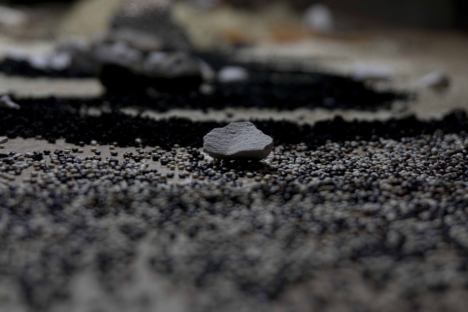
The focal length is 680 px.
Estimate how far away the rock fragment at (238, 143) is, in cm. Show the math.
Endpoints: (203, 141), (273, 141)
Actual span ≈ 2.2 cm
Apparent span = 273 - 203 = 70 px
Depth = focal length · actual span / apparent span = 680 · 2.2 / 70 = 21.4 cm
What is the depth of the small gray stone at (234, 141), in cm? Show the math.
Endpoints: (203, 139), (273, 141)
Actual span ≈ 2.2 cm
Apparent span = √((273 - 203)² + (141 - 139)²) = 70 px
Depth = focal length · actual span / apparent span = 680 · 2.2 / 70 = 21.4 cm
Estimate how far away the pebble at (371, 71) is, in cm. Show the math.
Endpoints: (349, 72), (392, 72)
Actual span ≈ 2.4 cm
Apparent span = 392 - 349 = 43 px
Depth = focal length · actual span / apparent span = 680 · 2.4 / 43 = 38.0 cm
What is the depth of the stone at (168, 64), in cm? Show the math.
Endpoints: (143, 63), (199, 66)
Actual span ≈ 3.1 cm
Apparent span = √((199 - 143)² + (66 - 63)²) = 56 px
Depth = focal length · actual span / apparent span = 680 · 3.1 / 56 = 37.6 cm
